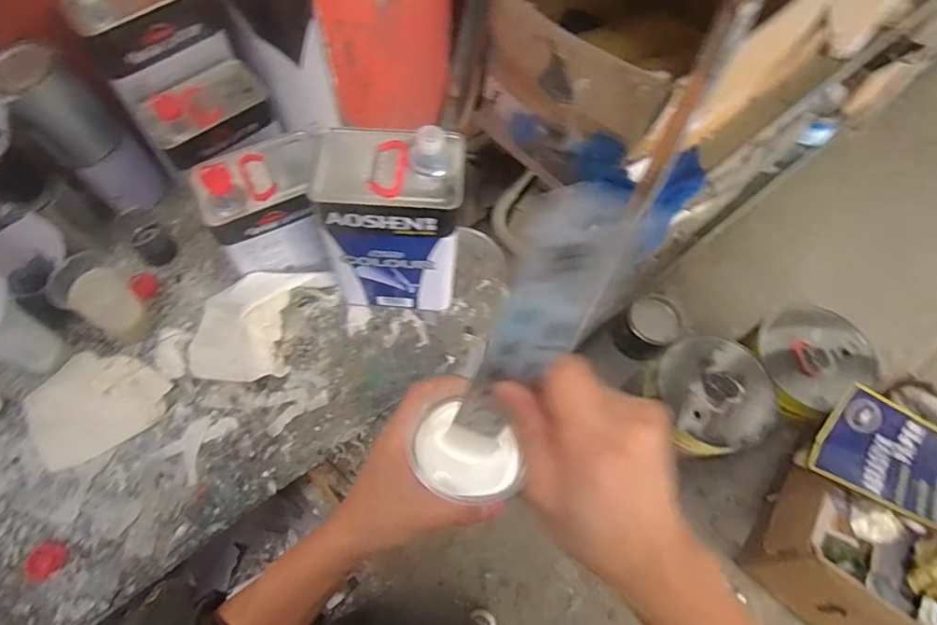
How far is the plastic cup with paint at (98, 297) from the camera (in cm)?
75.4
